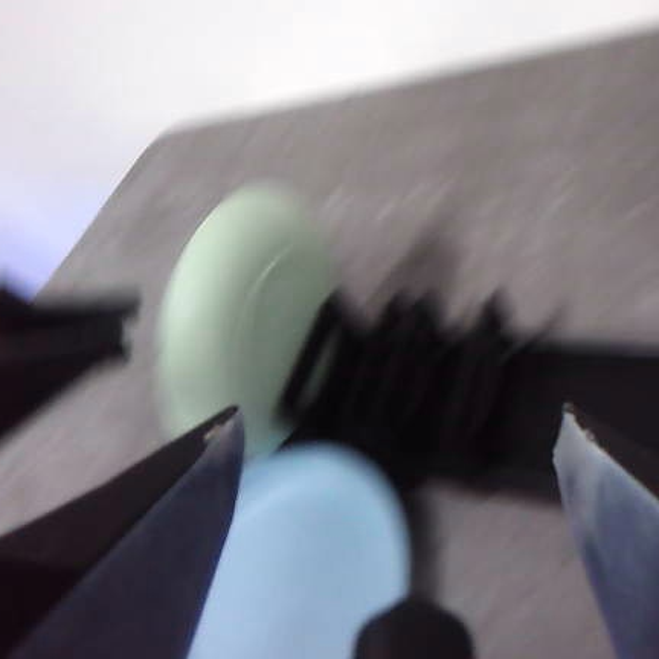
The sideways direction that takes the gripper away from the blue plate at column 307, row 552 is right.
As seen in the photo, from the gripper the green plate at column 240, row 310 is off to the left.
If the robot picked up the green plate at column 240, row 310, it would carry it to the rack at column 513, row 383 by moving it to the right in the frame.
Sliding the blue plate at column 307, row 552 over to the green plate at column 240, row 310 would move it in the image in this vertical direction: up.
